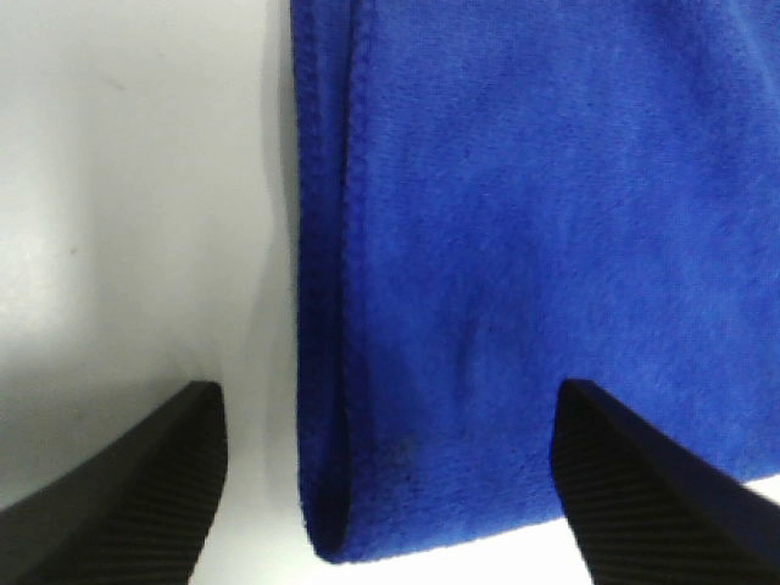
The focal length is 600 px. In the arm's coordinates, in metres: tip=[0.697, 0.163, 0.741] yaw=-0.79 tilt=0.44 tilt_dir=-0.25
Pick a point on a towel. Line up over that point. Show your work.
Towel: pixel (540, 182)
Going straight down, the gripper lands at: (381, 418)
Gap right in the picture ≈ 0.044 m
Gap up in the picture ≈ 0.049 m
Picture right, in the arm's axes = (cos(yaw), sin(yaw)) = (cos(-0.79), sin(-0.79)) = (0.704, -0.710)
Picture up, in the arm's axes = (-sin(yaw), cos(yaw)) = (0.710, 0.704)
Move = gap right × picture right + gap up × picture up = 0.044 × (0.704, -0.710) + 0.049 × (0.710, 0.704) = (0.066, 0.003) m
Goal = tip + move = (0.697, 0.163) + (0.066, 0.003) = (0.763, 0.166) m
Length of the move = √(0.066² + 0.003²) = 0.066 m
Lined up to begin with (within 0.02 m)? 0.066 ≥ 0.02, so no
